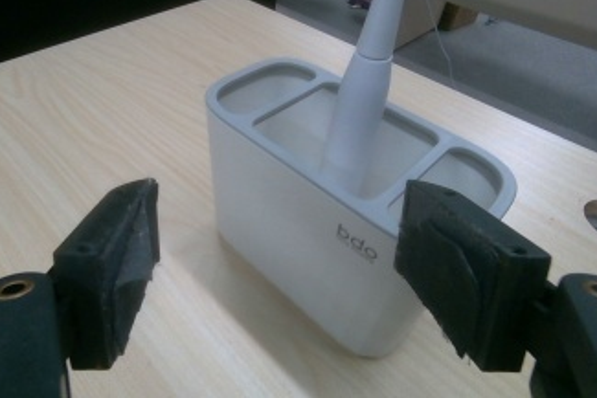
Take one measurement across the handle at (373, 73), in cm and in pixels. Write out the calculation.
True size ~ 1.9 cm
Edges: (348, 67), (390, 78)
Size in pixels = sqrt((390 - 348)**2 + (78 - 67)**2) = 43 px
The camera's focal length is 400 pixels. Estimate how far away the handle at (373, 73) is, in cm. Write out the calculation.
Depth = focal length * true size / size in pixels = 400 * 1.9 / 43 = 17.7 cm
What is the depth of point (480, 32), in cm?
222.0
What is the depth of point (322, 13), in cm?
226.8
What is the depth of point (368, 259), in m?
0.17
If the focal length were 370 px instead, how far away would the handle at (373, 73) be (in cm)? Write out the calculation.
Depth = focal length * true size / size in pixels = 370 * 1.9 / 43 = 16.3 cm
